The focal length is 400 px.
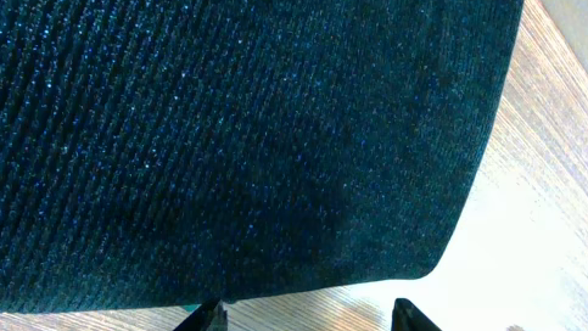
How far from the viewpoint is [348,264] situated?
151 millimetres

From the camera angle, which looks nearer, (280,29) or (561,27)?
(280,29)

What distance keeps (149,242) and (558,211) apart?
436 millimetres

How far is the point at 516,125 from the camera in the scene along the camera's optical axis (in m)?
0.367

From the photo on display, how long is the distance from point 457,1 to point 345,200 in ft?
0.283

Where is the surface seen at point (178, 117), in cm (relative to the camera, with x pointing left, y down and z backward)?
(2.9, -1.2, -10.2)

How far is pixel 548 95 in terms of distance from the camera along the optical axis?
1.253 ft

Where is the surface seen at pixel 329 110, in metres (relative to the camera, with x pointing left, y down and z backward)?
(-0.011, -0.017, -0.120)

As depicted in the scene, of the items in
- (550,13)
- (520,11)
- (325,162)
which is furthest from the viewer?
(550,13)

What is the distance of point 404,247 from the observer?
16.2 cm

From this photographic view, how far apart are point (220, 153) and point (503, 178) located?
1.109ft

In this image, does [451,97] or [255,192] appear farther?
[451,97]

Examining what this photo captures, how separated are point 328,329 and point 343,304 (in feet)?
0.072

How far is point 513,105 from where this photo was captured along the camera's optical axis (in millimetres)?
363

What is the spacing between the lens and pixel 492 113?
170 millimetres

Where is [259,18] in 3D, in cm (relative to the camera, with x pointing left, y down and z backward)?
(0.9, -3.9, -10.6)

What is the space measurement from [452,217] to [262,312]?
6.35 inches

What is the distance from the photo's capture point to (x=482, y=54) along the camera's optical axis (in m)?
0.159

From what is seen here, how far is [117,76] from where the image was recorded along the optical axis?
94mm

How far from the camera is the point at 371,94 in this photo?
0.419 ft

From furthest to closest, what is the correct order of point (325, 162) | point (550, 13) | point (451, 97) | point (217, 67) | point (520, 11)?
point (550, 13) → point (520, 11) → point (451, 97) → point (325, 162) → point (217, 67)

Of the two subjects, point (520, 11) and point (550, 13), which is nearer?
point (520, 11)

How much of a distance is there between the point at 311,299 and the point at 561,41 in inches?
13.83
